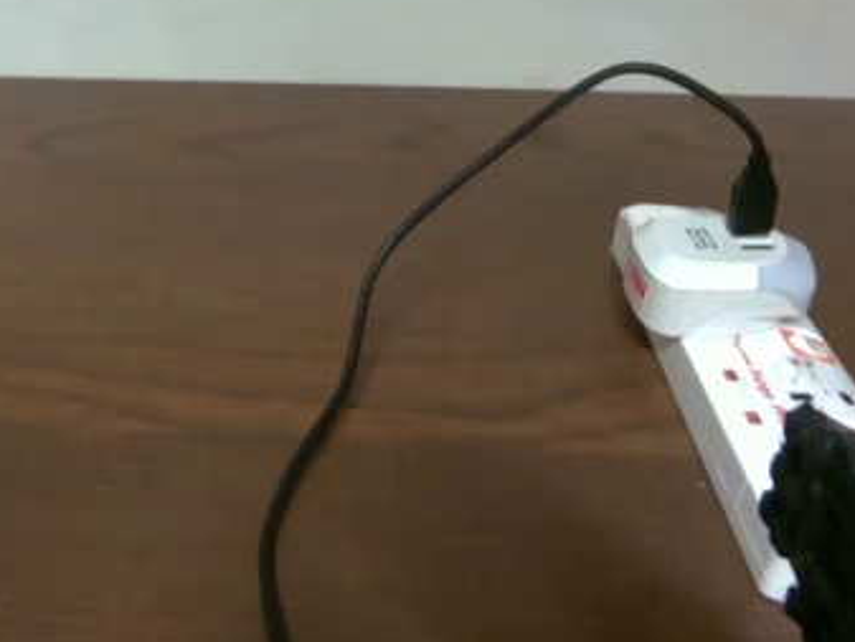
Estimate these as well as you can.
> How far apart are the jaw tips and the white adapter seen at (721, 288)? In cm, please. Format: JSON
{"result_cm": 27.5}
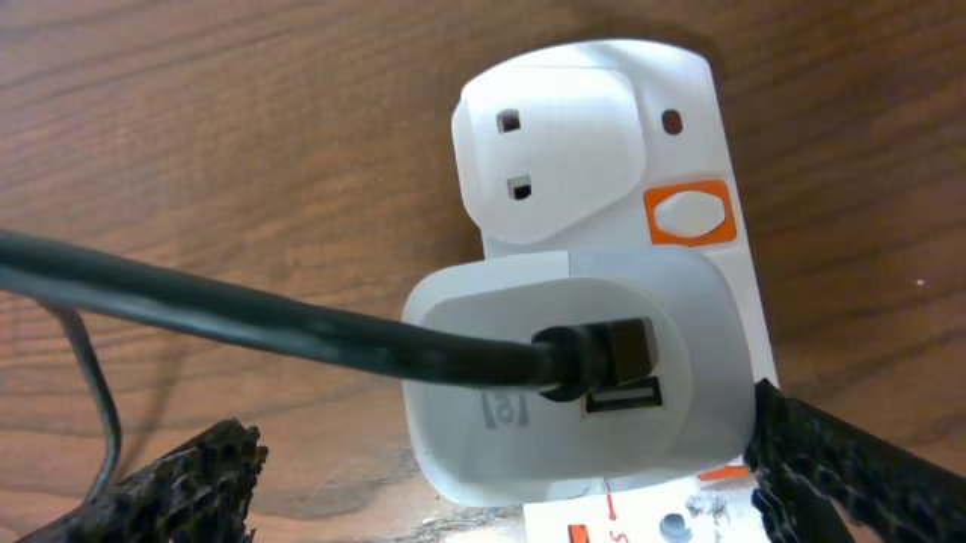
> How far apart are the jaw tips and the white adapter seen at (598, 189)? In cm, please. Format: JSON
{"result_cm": 6.9}
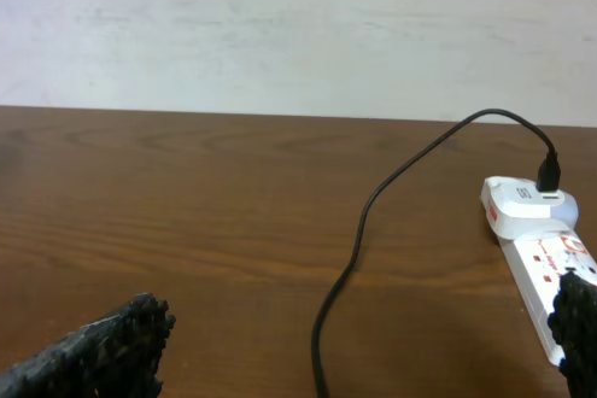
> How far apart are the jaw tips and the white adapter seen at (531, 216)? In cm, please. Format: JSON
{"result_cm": 27.4}
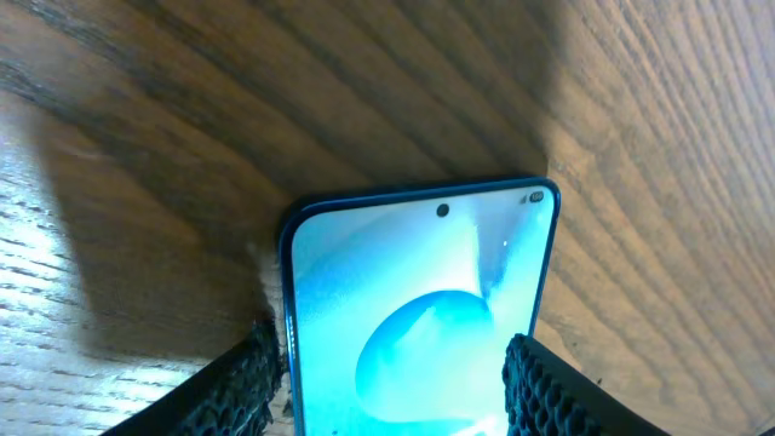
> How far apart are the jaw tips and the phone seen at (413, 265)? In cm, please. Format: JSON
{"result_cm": 2.3}
